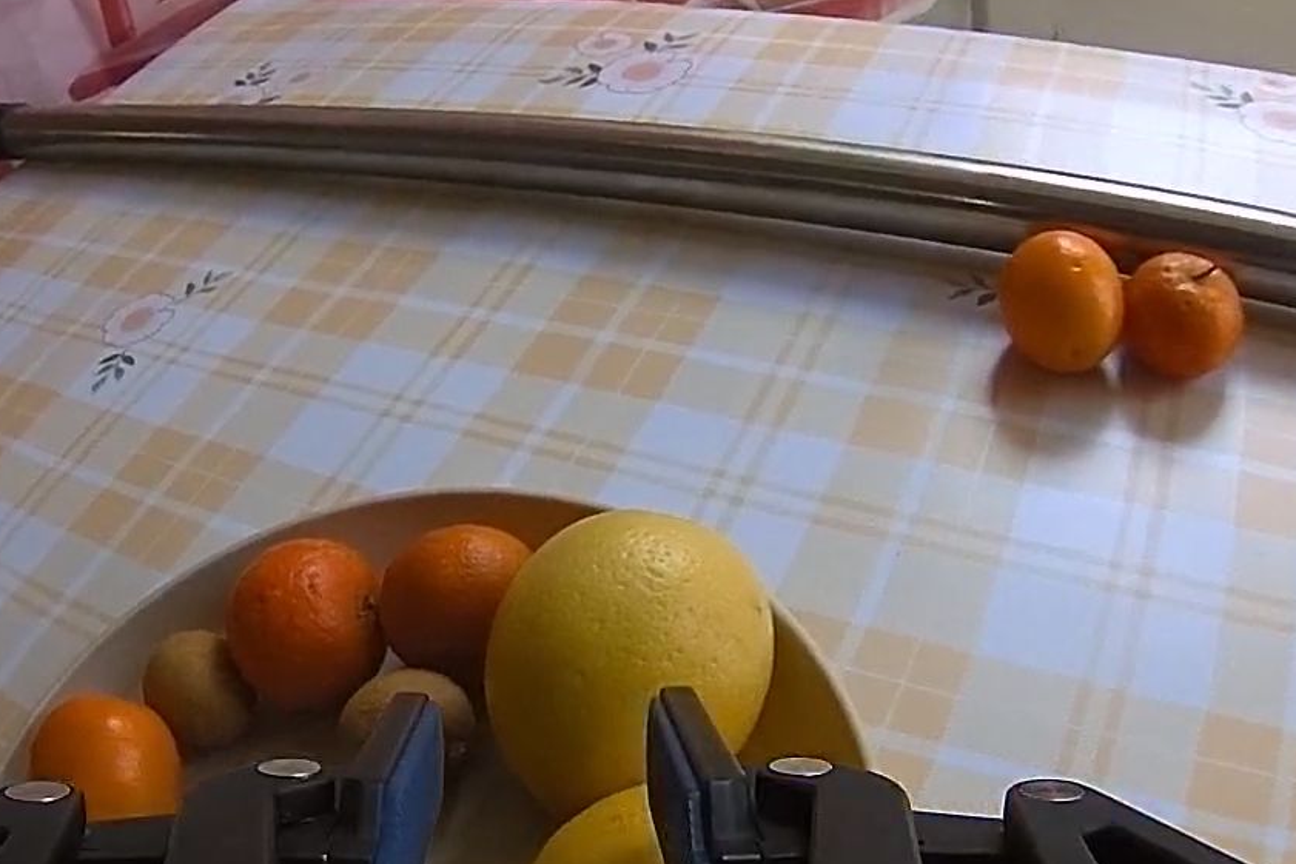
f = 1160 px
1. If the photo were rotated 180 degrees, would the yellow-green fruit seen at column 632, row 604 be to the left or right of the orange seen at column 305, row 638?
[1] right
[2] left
2
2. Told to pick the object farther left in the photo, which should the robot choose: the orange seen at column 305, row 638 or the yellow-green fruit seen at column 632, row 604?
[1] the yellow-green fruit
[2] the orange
2
